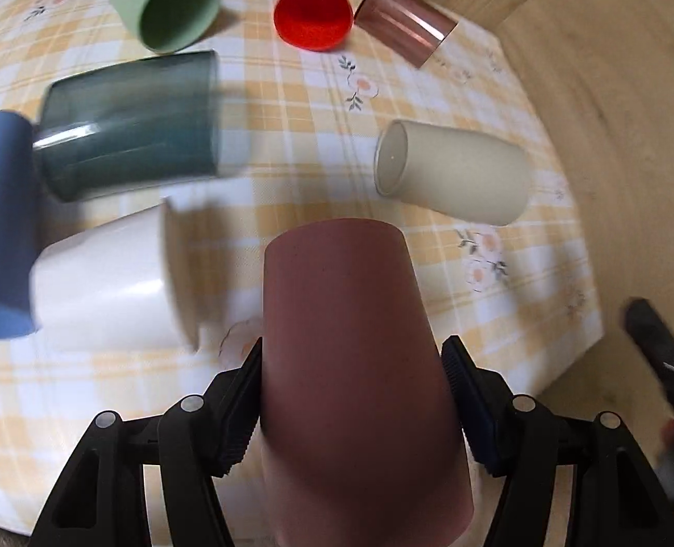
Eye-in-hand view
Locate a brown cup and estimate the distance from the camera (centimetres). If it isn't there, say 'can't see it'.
(354, 380), 8 cm
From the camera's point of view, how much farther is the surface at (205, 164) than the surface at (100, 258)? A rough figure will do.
5 cm
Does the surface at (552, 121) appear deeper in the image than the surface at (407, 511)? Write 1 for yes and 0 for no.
1
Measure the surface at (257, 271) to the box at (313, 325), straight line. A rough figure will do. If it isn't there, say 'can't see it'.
can't see it
